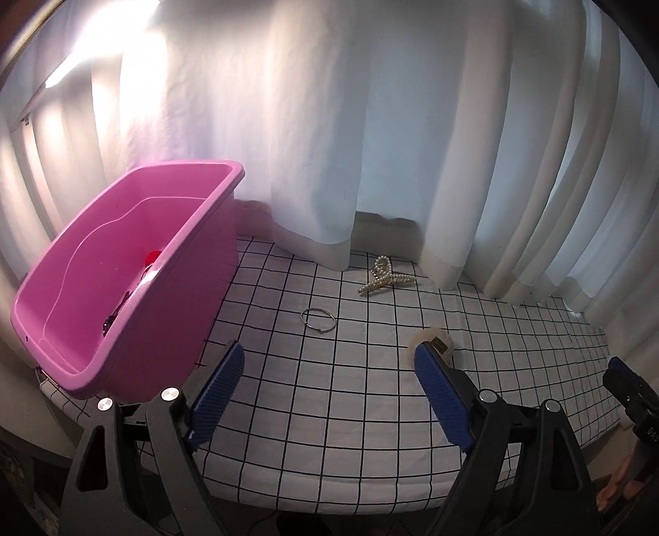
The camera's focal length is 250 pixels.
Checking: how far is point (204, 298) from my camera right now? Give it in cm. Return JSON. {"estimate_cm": 31.4}
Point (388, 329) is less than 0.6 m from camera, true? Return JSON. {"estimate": true}
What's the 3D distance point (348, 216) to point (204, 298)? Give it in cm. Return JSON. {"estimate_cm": 24.6}
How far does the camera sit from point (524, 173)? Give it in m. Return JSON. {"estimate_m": 0.288}
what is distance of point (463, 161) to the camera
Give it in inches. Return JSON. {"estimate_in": 11.2}
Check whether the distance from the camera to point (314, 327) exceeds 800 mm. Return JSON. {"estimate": false}
